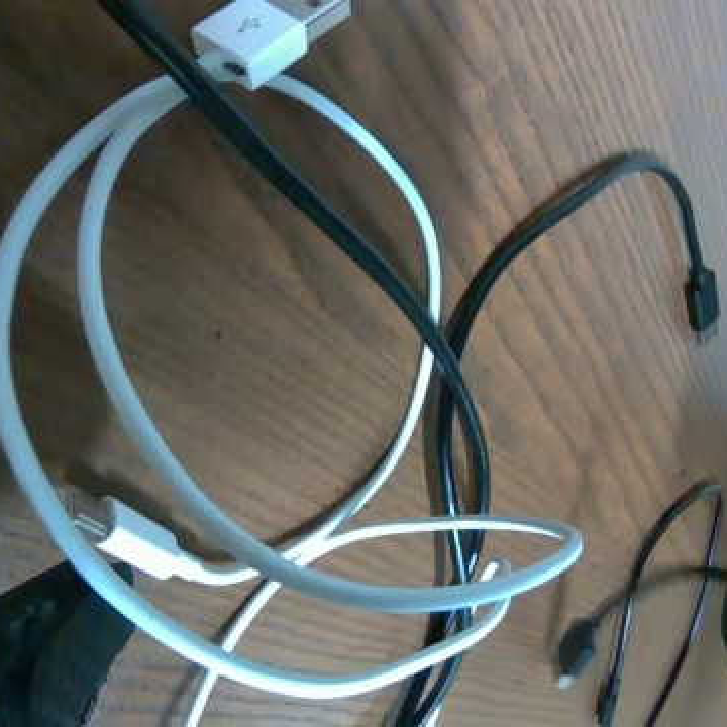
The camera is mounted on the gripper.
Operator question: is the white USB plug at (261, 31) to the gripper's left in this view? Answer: Yes.
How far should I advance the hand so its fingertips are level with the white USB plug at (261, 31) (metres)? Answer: 0.046 metres.
